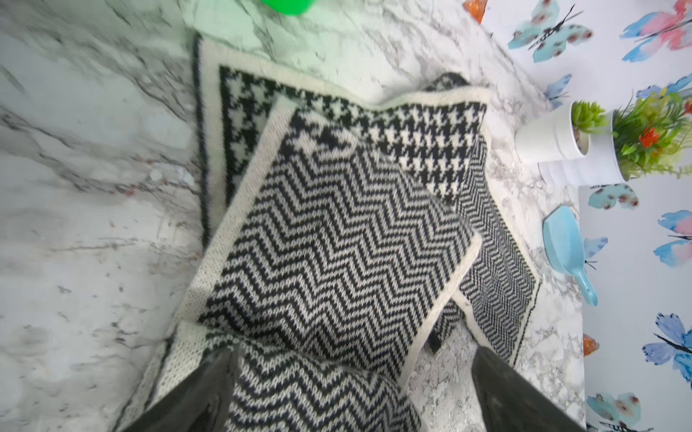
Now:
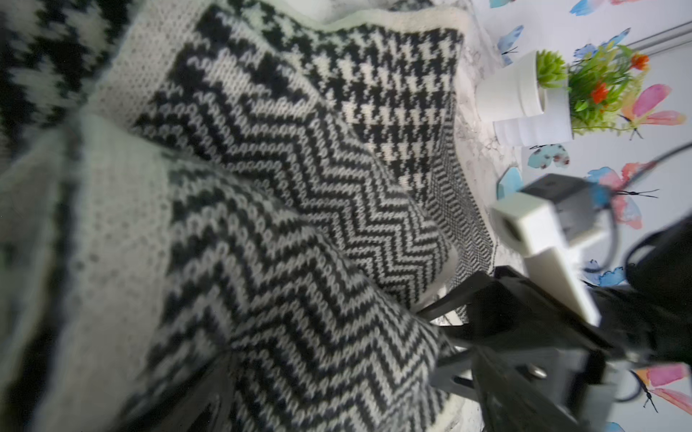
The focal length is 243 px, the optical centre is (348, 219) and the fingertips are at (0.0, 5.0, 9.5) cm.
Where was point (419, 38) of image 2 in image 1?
[448, 109]
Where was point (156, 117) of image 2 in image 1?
[273, 173]
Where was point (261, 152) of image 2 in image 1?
[325, 181]
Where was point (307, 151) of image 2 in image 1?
[353, 176]
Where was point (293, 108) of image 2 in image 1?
[342, 153]
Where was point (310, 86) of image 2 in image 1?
[354, 139]
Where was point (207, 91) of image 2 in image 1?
[295, 155]
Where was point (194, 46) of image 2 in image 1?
[289, 134]
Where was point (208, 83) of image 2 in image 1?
[296, 150]
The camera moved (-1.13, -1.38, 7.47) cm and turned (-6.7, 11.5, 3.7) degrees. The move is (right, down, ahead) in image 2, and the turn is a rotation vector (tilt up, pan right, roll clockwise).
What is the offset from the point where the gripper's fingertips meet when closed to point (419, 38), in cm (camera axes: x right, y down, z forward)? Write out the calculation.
Same point in image 1: (448, 109)
Lens distortion: small
Without the rotation = (448, 109) rotated by (6.7, -11.5, -3.7) degrees = (391, 76)
Shift in y = 76 - 38 = 38 px
Pixels from centre = 76 - 219 = -143 px
Depth = (focal length * move down - pixels from centre * move ahead) / shift = (243 * (-1.38) - (-143) * 7.47) / 38 = (-335.34 - (-1068.21)) / 38 = 732.87 / 38 = 19.3 cm
Right of the camera ~ 5.6 cm
Down from the camera ~ -13.5 cm
From the fingertips = (right, down, depth) - fingertips = (5.6, -13.5, 19.3) - (0.0, 5.0, 9.5) = (5.6, -18.5, 9.8) cm
If I closed now, would that point be between the fingertips? no
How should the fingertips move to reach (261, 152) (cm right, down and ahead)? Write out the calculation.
Same point in image 1: (325, 181)
Lens distortion: small
Without the rotation = (325, 181) rotated by (6.7, -11.5, -3.7) degrees = (269, 152)
Shift in x = 269 - 261 = 8 px, too small to triangulate
Estimated depth ~ 13.1 cm
Right of the camera ~ -4.7 cm
Down from the camera ~ -3.4 cm
From the fingertips = (right, down, depth) - fingertips = (-4.7, -3.4, 13.1) - (0.0, 5.0, 9.5) = (-4.7, -8.4, 3.6) cm
If I closed now, would that point be between the fingertips? no
